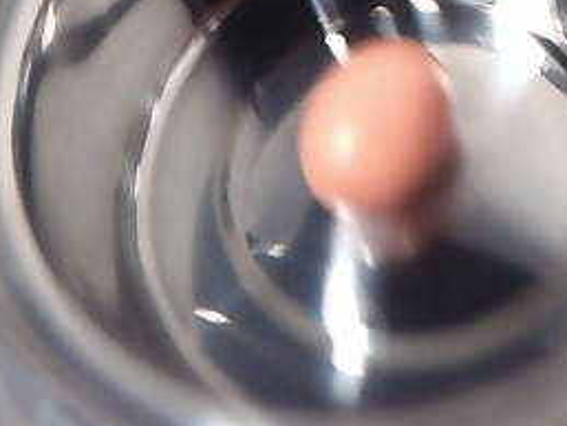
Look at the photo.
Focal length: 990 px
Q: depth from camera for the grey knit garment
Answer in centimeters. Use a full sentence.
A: I don't see a grey knit garment.
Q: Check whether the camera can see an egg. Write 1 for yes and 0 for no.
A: 1
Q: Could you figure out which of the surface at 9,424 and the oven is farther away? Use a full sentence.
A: No oven in view, so I can't say.
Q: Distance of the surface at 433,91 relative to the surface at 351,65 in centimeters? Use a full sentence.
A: Taking depth into account, the surface at 351,65 and the surface at 433,91 are 2.7 cm apart.
